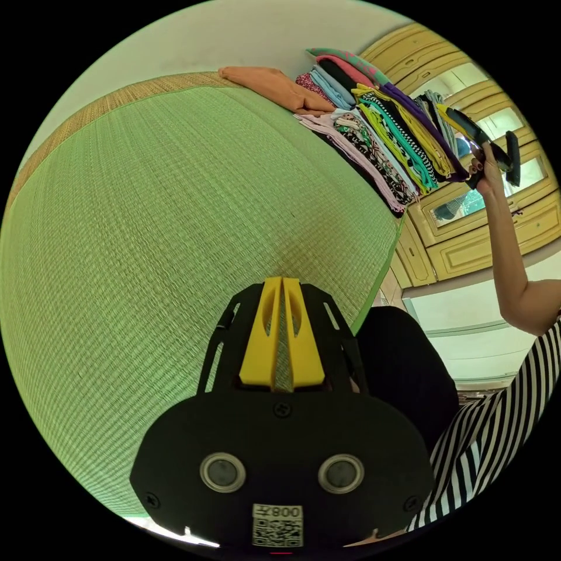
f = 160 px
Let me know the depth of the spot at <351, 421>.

Close to 0.042 metres.

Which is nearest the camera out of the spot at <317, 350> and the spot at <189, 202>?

The spot at <317, 350>, I think.

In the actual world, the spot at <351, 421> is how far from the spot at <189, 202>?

Approximately 0.236 metres.

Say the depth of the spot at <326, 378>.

Estimated at 0.063 metres.

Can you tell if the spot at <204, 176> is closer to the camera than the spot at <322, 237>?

Yes

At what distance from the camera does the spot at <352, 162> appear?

About 0.392 metres.

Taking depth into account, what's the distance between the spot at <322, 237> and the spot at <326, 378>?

roughly 0.222 metres

